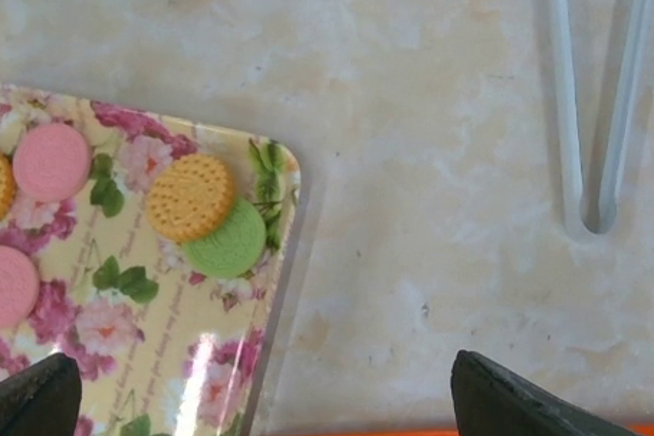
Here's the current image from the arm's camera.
- If x increases rightward in the image, is the image x of the orange cookie at <190, 197> minus the image x of the pink cookie at <51, 167> positive or negative?
- Positive
- If the photo were rotated 90 degrees counterclockwise, would the pink cookie at <51, 167> appear below or above the orange cookie at <190, 197>?
- Below
